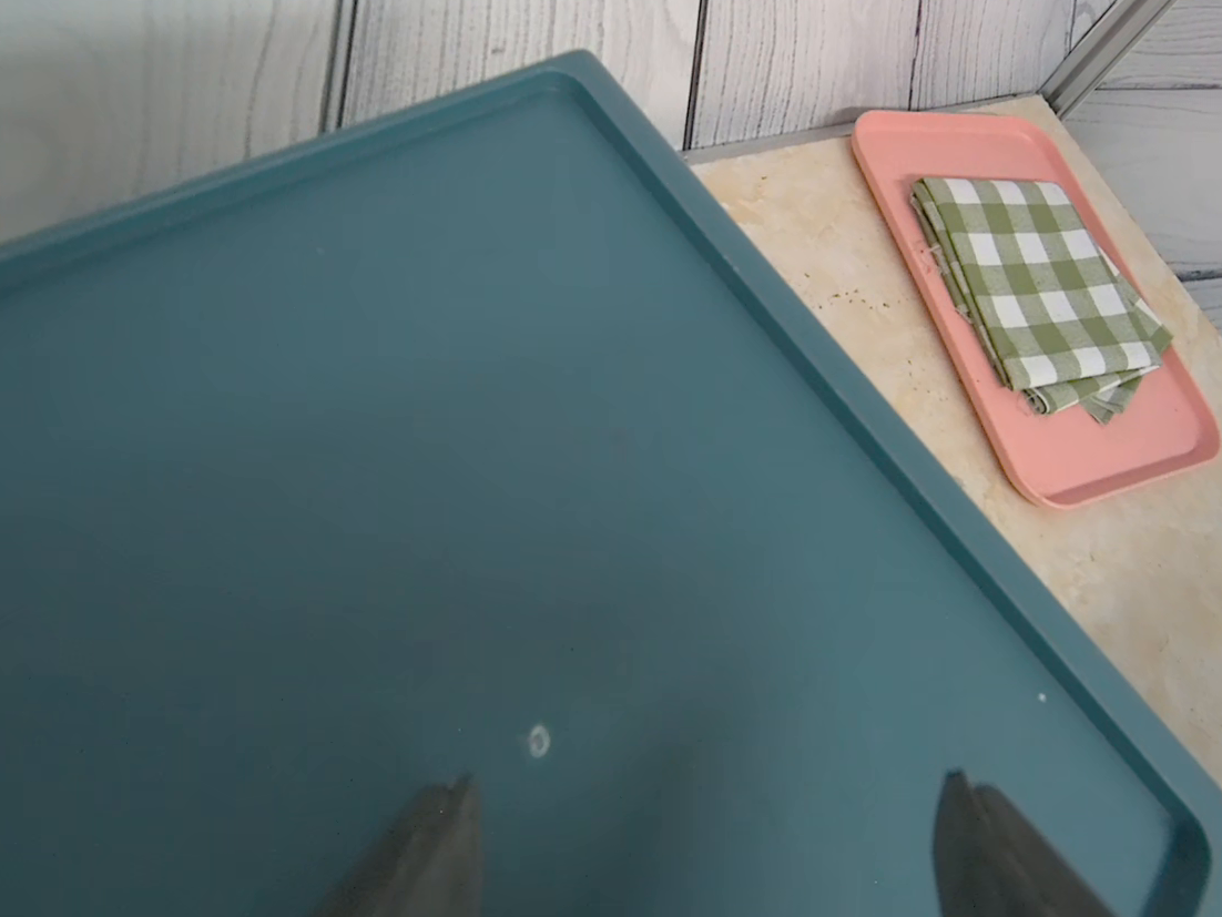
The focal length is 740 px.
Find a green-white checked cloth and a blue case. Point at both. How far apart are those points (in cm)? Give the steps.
Green-white checked cloth: pixel (1072, 335), depth: about 53.4 cm
Blue case: pixel (148, 538), depth: about 10.2 cm
Offset across the image: about 35.4 cm
Depth offset = 53.4 - 10.2 = 43.2 cm
Total distance = sqrt(offset across the image^2 + depth offset^2) = sqrt(35.4^2 + 43.2^2) = 55.9 cm
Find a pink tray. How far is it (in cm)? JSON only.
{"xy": [1072, 460], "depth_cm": 49.9}
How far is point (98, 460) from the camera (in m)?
0.105
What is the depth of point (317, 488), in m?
0.112
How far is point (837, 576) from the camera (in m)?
0.133
